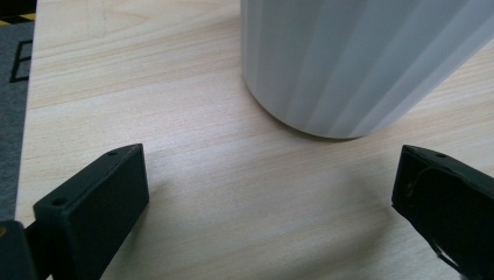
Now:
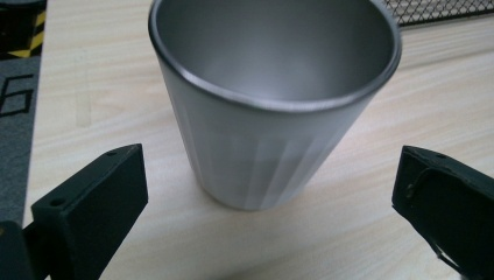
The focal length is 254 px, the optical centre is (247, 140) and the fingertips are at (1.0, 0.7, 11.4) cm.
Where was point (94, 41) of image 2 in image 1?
out of view
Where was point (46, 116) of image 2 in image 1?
[48, 24]
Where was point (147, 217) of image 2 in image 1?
[186, 146]
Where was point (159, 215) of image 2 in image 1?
[202, 144]
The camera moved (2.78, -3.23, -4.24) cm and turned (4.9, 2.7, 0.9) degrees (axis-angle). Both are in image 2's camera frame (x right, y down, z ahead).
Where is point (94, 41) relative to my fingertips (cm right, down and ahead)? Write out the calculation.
Match in image 1: out of view, so can't triangulate
Depth by eye ≈ 22.4 cm
Right of the camera = (x - centre x) × depth / focal length = (94 - 247) × 22.4 / 254 = -13.5 cm
Down from the camera = (y - centre y) × depth / focal length = (41 - 140) × 22.4 / 254 = -8.7 cm
Offset = (right, down, depth) - fingertips = (-13.5, -8.7, 22.4) - (1.0, 0.7, 11.4) = (-14.5, -9.4, 11.0) cm
Between the fingers? no
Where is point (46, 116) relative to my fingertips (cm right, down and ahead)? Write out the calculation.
Match in image 1: (48, 24)
Lens distortion: small
Without the rotation = (48, 24) rotated by (-4.9, -2.7, -0.9) degrees = (34, 49)
Shift in y = 49 - 116 = -67 px
Pixels from centre = 49 - 140 = -91 px
Depth = (focal length × move down - pixels from centre × move ahead) / shift = (254 × (-3.23) - (-91) × (-4.24)) / (-67) = (-820.42 - 385.84) / (-67) = -1206.26 / (-67) = 18.0 cm
Right of the camera ≈ -14.4 cm
Down from the camera ≈ -1.7 cm
Offset = (right, down, depth) - fingertips = (-14.4, -1.7, 18.0) - (1.0, 0.7, 11.4) = (-15.4, -2.4, 6.6) cm
Between the fingers? no
